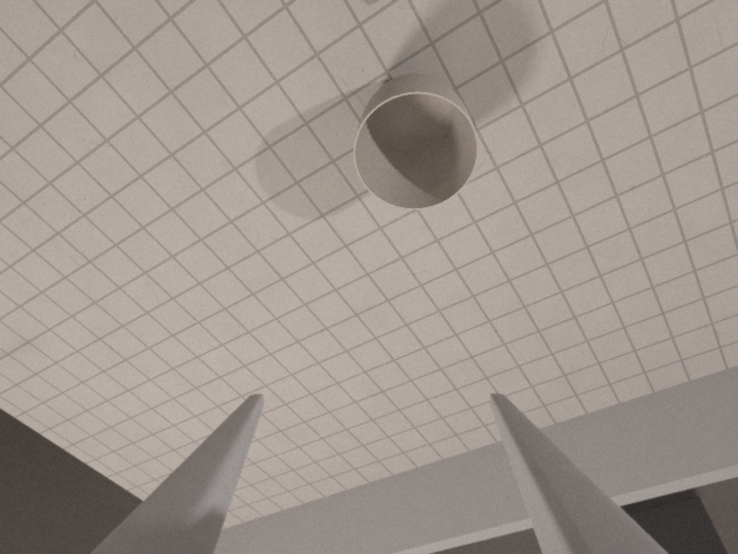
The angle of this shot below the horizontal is 53 deg.
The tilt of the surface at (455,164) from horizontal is 85 deg.
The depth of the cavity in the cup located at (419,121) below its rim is 7 cm.
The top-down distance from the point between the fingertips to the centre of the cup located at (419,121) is 2 cm.
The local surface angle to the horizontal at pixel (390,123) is 0 deg.
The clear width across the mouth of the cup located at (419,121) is 8 cm.
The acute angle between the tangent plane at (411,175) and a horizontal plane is 81 deg.
